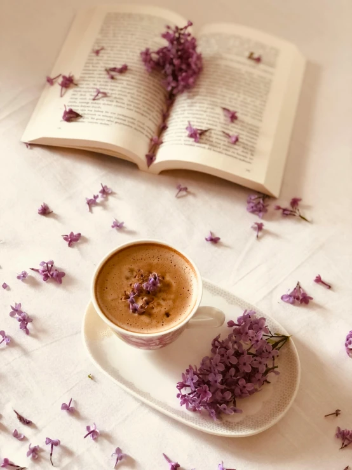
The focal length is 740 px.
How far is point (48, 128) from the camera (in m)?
0.69
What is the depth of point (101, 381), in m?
0.58
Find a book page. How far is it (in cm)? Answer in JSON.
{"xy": [234, 95], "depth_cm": 72.5}
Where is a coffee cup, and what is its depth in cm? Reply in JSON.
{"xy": [187, 316], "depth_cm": 54.5}
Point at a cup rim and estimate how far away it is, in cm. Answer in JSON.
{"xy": [136, 332], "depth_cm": 54.0}
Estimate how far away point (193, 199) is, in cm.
67.8
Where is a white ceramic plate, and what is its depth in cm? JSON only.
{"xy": [185, 353], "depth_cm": 57.9}
